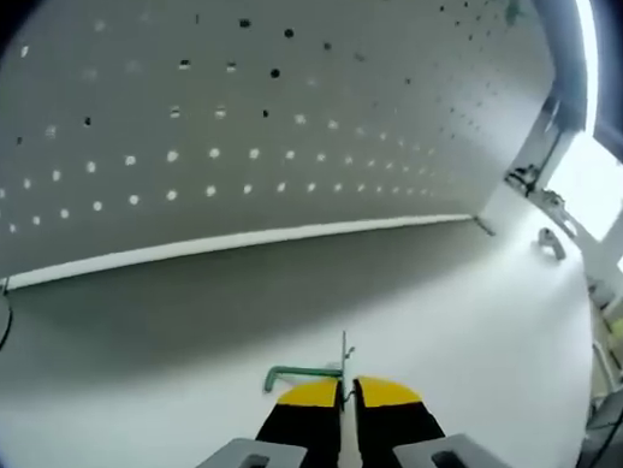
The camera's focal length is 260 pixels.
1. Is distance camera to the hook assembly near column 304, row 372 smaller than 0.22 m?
Yes.
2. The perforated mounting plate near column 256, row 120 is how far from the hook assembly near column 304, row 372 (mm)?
About 147 mm apart.
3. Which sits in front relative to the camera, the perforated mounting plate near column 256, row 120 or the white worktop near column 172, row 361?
The nearer one is the white worktop.
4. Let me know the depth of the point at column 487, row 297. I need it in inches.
Maybe 9.1 in.
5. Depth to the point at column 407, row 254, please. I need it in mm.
Close to 253 mm.
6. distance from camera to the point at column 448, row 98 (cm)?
I'd estimate 19.2 cm.
